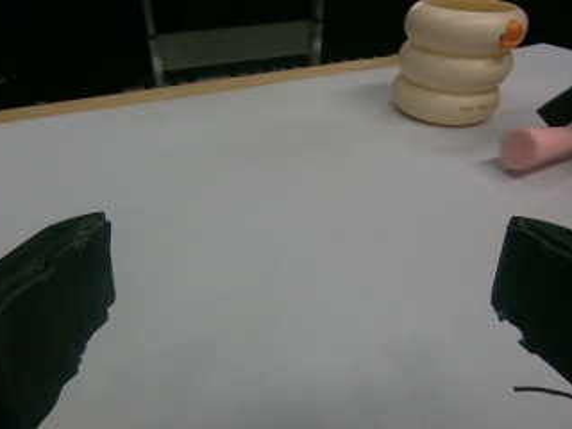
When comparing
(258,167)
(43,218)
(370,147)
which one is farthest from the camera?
(370,147)

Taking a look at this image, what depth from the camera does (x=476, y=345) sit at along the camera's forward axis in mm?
187

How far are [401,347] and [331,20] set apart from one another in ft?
6.355

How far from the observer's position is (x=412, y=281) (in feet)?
0.714

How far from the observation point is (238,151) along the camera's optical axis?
33.0 centimetres

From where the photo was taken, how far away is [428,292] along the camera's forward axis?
8.34 inches

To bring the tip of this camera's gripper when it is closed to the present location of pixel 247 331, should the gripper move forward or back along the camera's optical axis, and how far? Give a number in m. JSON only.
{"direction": "forward", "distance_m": 0.075}

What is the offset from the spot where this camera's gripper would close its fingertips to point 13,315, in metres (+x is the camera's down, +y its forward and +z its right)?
(0.013, -0.057, -0.045)

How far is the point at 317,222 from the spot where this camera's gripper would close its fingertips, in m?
0.144

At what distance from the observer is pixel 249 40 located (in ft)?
5.739

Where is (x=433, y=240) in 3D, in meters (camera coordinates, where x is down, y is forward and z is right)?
(0.016, 0.245, 0.091)

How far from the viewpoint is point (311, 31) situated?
5.979ft

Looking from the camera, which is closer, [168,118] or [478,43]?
[478,43]

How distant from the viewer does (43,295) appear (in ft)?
0.203

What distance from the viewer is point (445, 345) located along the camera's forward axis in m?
0.186

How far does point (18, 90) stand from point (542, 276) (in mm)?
1915

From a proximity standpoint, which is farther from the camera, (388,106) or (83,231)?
(388,106)

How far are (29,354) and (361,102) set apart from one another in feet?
1.337

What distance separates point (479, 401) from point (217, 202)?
0.187m

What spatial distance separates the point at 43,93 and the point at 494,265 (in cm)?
187.9

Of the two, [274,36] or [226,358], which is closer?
[226,358]

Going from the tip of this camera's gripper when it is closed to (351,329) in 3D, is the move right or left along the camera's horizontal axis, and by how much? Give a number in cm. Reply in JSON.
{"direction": "right", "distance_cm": 2.7}

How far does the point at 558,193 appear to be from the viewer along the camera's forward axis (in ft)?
0.956

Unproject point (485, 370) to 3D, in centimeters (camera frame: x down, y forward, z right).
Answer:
(7.0, 17.6, 8.8)

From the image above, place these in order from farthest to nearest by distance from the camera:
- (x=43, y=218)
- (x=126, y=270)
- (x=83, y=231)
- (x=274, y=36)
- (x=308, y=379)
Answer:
(x=274, y=36) → (x=43, y=218) → (x=126, y=270) → (x=308, y=379) → (x=83, y=231)

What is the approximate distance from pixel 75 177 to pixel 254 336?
0.651 feet

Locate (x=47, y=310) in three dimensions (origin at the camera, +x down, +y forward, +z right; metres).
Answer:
(0.016, 0.063, -0.040)
